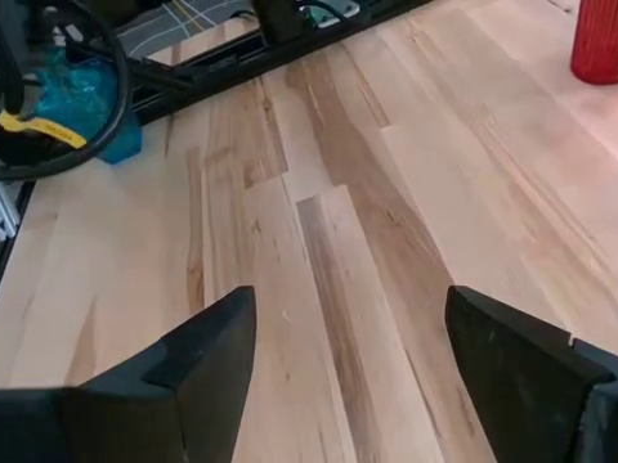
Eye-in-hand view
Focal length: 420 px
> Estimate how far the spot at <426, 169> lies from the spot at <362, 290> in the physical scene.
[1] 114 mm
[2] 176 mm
[1]
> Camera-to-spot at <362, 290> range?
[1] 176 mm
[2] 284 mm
[2]
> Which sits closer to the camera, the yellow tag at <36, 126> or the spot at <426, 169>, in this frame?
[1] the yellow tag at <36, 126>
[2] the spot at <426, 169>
[2]
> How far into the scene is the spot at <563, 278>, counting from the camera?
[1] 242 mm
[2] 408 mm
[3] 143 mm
[1]
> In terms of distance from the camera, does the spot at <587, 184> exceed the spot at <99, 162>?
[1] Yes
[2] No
[2]
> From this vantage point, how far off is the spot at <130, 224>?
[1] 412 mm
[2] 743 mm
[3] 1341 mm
[1]
